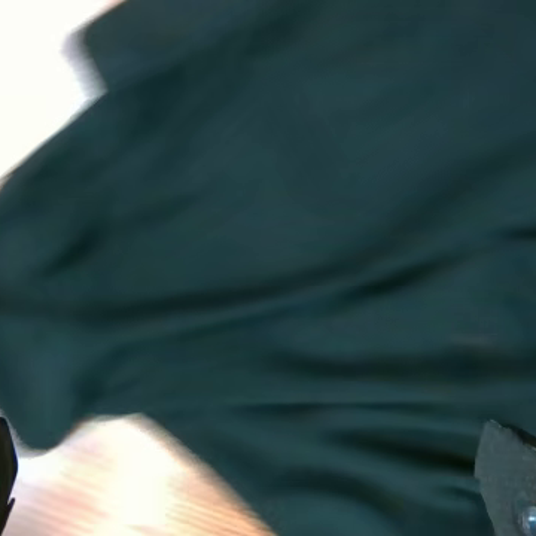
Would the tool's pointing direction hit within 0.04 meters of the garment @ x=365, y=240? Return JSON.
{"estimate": false}
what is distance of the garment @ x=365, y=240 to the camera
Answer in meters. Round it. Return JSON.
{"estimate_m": 0.28}
